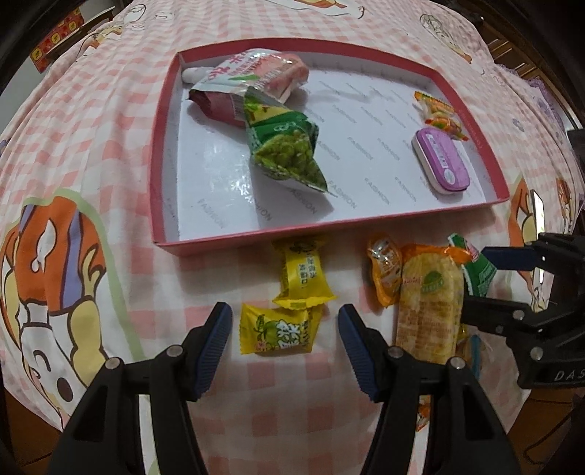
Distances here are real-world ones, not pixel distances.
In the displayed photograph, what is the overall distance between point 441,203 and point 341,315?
123 mm

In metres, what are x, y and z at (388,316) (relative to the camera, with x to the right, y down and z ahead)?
(0.066, 0.042, 0.125)

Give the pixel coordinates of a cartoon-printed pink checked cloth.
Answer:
(91, 145)

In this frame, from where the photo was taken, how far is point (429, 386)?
5.8 centimetres

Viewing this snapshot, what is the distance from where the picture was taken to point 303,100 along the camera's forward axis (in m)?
0.146

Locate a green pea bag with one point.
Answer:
[285,145]

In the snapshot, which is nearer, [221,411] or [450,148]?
[221,411]

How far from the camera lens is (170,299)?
0.376ft

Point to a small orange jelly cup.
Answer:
[384, 266]

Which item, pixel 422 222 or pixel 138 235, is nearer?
pixel 138 235

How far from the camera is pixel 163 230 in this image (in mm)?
100

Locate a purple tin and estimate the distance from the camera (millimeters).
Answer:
[440, 160], 132 millimeters

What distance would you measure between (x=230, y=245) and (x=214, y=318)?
37 millimetres

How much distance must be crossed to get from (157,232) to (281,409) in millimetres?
118

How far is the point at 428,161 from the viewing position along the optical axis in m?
0.137

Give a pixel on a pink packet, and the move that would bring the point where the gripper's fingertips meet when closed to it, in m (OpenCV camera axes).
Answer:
[255,75], offset (-0.017, -0.145, -0.021)

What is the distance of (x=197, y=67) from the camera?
0.131 meters

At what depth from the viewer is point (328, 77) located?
0.517 feet

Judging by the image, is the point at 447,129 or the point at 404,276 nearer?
the point at 404,276

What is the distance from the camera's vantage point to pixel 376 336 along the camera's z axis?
0.084 meters

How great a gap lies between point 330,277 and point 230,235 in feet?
0.211

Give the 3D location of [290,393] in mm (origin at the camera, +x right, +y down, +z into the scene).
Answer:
(4, 84, 112)

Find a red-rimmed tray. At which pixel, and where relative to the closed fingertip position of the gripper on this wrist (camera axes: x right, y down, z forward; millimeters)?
(163, 175), offset (-67, -76, -23)
